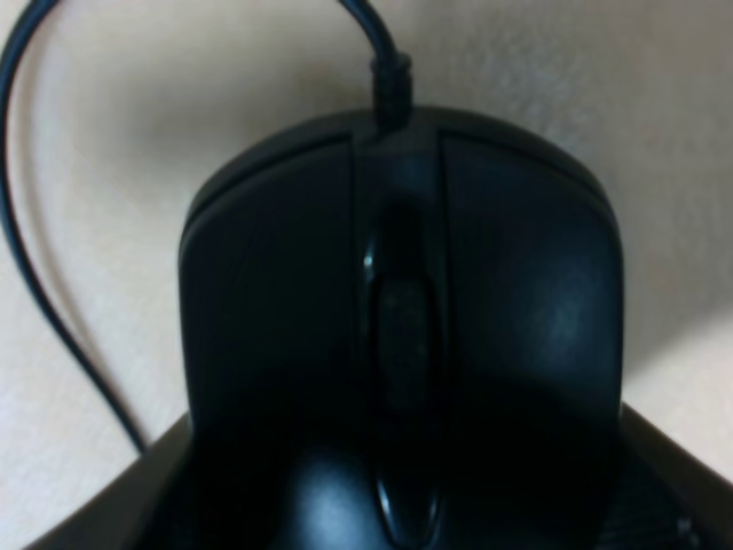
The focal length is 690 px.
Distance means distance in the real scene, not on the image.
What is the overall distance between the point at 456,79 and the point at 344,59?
0.055 feet

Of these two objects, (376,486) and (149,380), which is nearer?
(376,486)

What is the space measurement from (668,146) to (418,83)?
1.60 inches

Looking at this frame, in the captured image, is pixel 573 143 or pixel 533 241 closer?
pixel 533 241

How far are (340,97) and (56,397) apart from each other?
86 millimetres

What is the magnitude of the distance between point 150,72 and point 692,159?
8.4cm

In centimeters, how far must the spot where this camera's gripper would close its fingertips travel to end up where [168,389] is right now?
4.8

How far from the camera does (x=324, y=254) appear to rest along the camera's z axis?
84mm

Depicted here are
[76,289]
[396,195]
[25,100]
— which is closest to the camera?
[396,195]

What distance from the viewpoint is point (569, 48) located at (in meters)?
0.100

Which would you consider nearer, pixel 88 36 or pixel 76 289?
pixel 88 36

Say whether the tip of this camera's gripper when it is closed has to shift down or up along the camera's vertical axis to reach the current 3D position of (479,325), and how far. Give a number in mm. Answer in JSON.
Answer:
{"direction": "up", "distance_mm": 24}

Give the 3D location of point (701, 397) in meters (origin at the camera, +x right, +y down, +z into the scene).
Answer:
(0.066, 0.024, 0.141)

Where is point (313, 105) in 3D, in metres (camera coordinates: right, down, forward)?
(-0.009, -0.026, 0.105)

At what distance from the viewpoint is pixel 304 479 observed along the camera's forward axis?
0.089 metres

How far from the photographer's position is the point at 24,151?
110 mm

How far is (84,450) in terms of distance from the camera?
151 mm

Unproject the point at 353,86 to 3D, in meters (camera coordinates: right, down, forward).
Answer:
(-0.003, -0.029, 0.104)

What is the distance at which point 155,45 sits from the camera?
10.0cm

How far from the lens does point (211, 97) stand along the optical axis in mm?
105

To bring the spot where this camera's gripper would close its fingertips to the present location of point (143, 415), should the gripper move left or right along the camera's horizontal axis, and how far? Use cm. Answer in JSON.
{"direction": "left", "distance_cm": 5.1}

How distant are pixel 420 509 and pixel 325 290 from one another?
0.100 ft

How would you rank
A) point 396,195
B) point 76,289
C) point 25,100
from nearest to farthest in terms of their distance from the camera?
point 396,195
point 25,100
point 76,289

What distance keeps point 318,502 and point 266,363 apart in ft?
0.061

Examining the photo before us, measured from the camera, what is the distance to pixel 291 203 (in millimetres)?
84

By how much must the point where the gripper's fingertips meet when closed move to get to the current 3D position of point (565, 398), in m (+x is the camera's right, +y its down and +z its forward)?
(0.021, -0.015, -0.037)

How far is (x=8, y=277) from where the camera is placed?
124 mm
